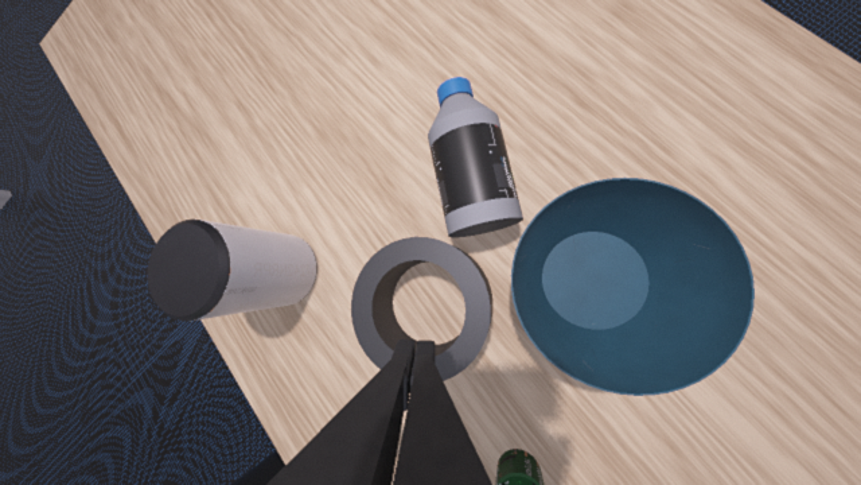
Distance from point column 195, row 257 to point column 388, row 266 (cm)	13.6 centimetres
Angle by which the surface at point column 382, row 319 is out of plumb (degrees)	0°
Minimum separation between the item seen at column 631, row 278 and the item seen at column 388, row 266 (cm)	2.0 centimetres
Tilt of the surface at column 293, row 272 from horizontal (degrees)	90°
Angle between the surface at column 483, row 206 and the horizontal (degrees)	6°
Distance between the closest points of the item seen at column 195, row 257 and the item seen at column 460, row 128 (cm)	14.4 centimetres
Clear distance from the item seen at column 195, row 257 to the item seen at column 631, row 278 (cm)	19.1 centimetres
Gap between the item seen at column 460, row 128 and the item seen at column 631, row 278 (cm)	1.4 centimetres
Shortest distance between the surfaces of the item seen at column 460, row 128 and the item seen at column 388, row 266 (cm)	0.6 centimetres
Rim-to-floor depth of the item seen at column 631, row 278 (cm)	6.4 centimetres
